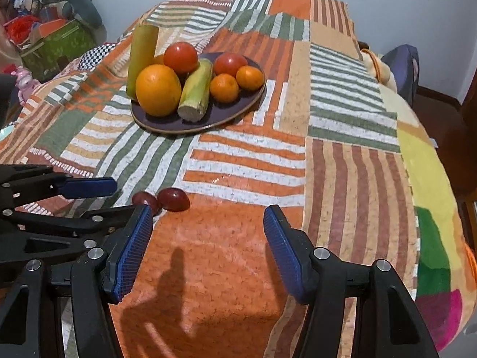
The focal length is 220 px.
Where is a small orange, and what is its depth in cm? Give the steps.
Pixel: (250, 78)
Opposite edges: (236, 73), (263, 82)
Size in the image = √((263 − 236)² + (82 − 73)²) = 28 px
True size ≈ 3.5 cm
Depth = focal length × true size / size in the image = 220 × 3.5 / 28 = 27.5 cm
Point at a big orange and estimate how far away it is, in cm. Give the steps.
Pixel: (157, 87)
Opposite edges: (135, 90), (181, 90)
Size in the image = 181 − 135 = 46 px
True size ≈ 5.7 cm
Depth = focal length × true size / size in the image = 220 × 5.7 / 46 = 27.3 cm
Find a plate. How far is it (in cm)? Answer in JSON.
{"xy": [218, 113], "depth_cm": 27.4}
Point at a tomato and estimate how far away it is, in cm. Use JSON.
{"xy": [180, 56], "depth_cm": 27.1}
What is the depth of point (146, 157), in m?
0.243
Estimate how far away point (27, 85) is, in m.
0.729
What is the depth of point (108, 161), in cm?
24.6
